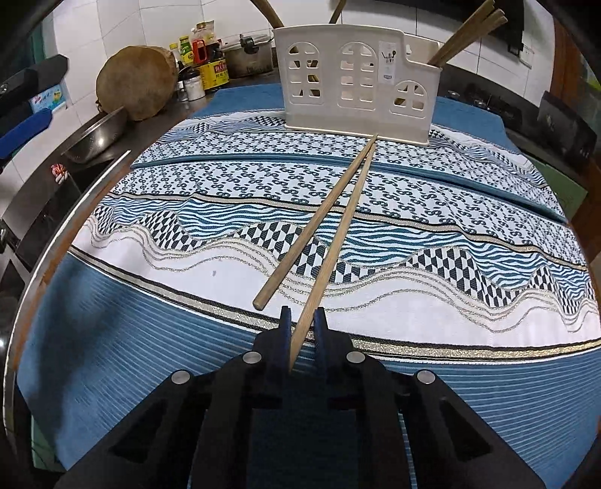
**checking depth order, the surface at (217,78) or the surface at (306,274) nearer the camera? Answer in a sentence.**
The surface at (306,274) is closer to the camera.

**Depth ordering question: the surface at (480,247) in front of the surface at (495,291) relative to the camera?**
no

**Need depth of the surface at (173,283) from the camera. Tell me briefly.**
Looks like 0.151 meters.

